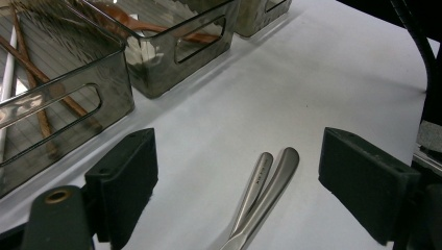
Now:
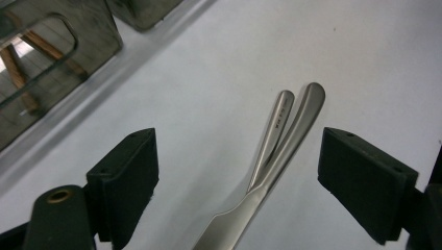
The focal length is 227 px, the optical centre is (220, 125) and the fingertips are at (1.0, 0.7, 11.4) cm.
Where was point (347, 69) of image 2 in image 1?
[318, 138]
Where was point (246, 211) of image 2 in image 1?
out of view
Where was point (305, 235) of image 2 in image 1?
out of view
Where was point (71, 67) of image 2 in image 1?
[90, 122]
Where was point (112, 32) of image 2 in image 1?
[128, 98]
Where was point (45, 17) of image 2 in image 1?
[83, 86]
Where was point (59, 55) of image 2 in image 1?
[84, 113]
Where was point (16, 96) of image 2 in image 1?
[41, 143]
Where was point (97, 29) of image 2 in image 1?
[117, 95]
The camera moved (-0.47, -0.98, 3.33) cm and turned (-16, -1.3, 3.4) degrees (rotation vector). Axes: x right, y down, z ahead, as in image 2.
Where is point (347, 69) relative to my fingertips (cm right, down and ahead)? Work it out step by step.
Match in image 1: (318, 138)
Lens distortion: small
Corrected for the turn = (318, 138) rotated by (16, 1.3, -3.4) degrees = (326, 67)
Parallax in x = 326 − 347 = -21 px
Pixels from centre = 326 − 220 = 106 px
Depth = (focal length × move right − pixels from centre × move ahead) ÷ parallax = (227 × (-0.47) − 106 × 3.33) ÷ (-21) = (-106.69 − 352.98) ÷ (-21) = -459.67 ÷ (-21) = 21.9 cm
Right of the camera = (x − centre x) × depth ÷ focal length = (347 − 220) × 21.9 ÷ 227 = 12.3 cm
Down from the camera = (y − centre y) × depth ÷ focal length = (69 − 125) × 21.9 ÷ 227 = -5.4 cm
Offset = (right, down, depth) − fingertips = (12.3, -5.4, 21.9) − (1.0, 0.7, 11.4) = (11.3, -6.1, 10.5) cm
Between the fingers? no
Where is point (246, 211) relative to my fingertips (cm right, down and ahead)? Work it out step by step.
Match in image 1: out of view, so can't triangulate
Depth ≈ 15.7 cm
Right of the camera = (x − centre x) × depth ÷ focal length = (246 − 220) × 15.7 ÷ 227 = 1.8 cm
Down from the camera = (y − centre y) × depth ÷ focal length = (211 − 125) × 15.7 ÷ 227 = 5.9 cm
Offset = (right, down, depth) − fingertips = (1.8, 5.9, 15.7) − (1.0, 0.7, 11.4) = (0.8, 5.2, 4.3) cm
Between the fingers? no
